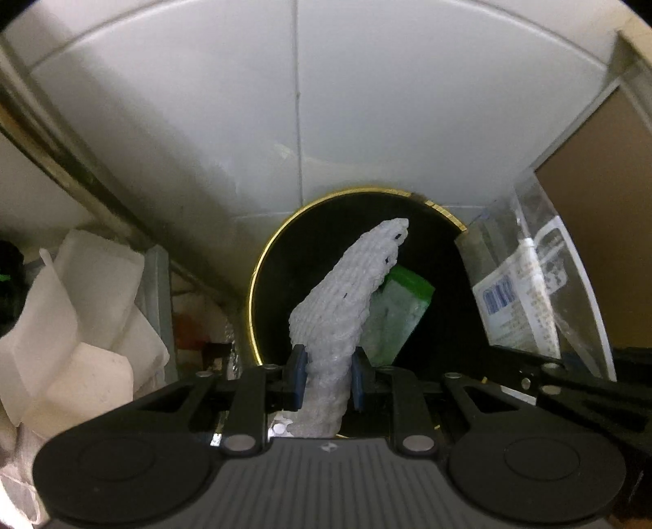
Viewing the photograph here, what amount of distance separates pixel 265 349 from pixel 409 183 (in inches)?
7.62

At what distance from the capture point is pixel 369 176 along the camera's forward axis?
10.06 inches

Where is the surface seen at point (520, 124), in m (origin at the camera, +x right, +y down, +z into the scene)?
(0.150, -0.124, 0.177)

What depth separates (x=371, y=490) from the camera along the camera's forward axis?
0.150ft

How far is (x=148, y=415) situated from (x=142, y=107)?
181mm

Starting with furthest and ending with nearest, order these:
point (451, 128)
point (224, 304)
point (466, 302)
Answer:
point (224, 304) > point (466, 302) > point (451, 128)

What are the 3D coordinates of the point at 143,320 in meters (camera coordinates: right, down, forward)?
(-0.153, 0.030, 0.221)

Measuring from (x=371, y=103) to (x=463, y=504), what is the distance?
205mm

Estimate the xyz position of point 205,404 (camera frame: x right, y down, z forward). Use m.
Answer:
(-0.034, 0.034, 0.076)

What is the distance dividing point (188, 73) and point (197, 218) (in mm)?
182

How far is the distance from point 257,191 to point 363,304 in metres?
0.178

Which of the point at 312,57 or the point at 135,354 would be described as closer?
the point at 312,57

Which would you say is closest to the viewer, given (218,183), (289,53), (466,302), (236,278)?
(289,53)

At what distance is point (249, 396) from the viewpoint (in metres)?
0.082

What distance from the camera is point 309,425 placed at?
126 mm

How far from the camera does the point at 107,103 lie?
12.9cm

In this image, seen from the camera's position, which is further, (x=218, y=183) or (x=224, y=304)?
(x=224, y=304)

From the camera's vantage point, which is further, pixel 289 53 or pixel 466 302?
pixel 466 302

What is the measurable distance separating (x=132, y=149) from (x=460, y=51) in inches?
9.04

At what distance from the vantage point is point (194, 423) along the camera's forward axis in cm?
6.5

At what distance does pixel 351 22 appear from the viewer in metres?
0.111

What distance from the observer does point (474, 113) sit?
0.174 metres

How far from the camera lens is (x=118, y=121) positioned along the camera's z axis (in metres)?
0.146
